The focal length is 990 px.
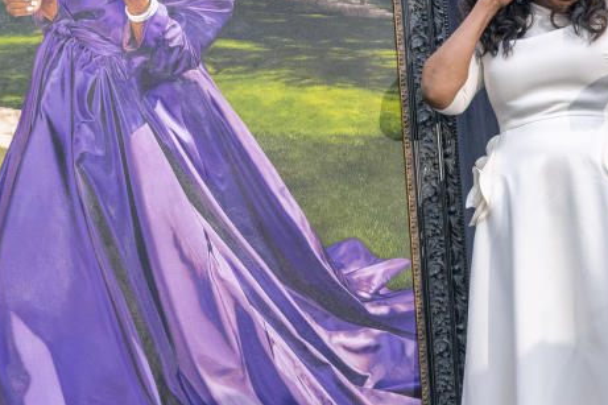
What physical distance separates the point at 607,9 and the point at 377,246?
0.93 m

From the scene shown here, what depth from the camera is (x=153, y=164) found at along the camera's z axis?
8.82 ft

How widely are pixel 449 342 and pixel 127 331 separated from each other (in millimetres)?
946

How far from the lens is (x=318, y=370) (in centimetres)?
274

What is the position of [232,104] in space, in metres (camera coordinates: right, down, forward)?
(-0.20, -0.27, 2.78)

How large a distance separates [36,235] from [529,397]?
50.7 inches

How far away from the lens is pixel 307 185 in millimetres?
2827

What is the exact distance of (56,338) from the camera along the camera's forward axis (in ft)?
8.31

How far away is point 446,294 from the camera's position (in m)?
2.94

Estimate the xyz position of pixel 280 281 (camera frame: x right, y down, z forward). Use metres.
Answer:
(-0.06, 0.22, 2.75)

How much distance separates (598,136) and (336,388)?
100cm

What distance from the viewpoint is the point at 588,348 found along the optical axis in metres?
2.29

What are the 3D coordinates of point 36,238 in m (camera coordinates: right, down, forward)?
(-0.67, 0.09, 2.56)

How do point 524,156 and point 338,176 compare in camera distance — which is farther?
point 338,176

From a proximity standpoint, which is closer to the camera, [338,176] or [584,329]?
[584,329]

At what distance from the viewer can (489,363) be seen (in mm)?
2388

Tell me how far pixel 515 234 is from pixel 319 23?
3.08 ft

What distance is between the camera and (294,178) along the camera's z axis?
2813 mm

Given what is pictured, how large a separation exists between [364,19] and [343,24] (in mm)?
78

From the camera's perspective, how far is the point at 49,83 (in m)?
2.64
